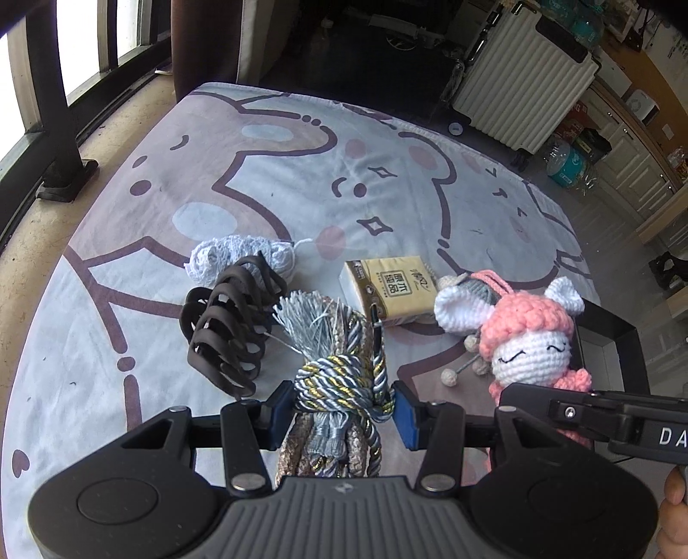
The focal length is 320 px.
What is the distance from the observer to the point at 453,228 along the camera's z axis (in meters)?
0.36

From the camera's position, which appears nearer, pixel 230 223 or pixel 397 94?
pixel 230 223

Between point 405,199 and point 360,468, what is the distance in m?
0.31

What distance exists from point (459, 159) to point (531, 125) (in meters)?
0.65

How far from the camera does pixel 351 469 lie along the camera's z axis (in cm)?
11.6

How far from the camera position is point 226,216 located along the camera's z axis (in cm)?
27.4

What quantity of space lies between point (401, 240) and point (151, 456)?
0.30m

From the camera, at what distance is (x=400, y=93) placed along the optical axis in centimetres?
73.4

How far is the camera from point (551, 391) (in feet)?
0.39

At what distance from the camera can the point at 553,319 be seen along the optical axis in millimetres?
137

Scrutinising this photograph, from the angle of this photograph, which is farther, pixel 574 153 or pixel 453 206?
pixel 574 153

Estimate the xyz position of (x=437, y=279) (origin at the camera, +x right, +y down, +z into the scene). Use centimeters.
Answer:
(9.3, -3.5, 30.7)

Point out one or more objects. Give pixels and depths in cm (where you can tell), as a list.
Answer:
- yellow tissue pack (393,287): 25.3 cm
- white ribbed suitcase (520,73): 63.1 cm
- printed cloth (301,173): 32.6 cm
- blue water jug (568,164)

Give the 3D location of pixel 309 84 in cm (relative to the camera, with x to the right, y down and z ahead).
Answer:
(-9.3, -64.0, 72.2)

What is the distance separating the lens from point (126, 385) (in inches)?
7.44

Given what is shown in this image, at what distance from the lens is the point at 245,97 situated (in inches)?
14.50

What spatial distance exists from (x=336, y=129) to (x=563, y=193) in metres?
1.11

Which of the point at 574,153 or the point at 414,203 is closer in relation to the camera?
the point at 414,203
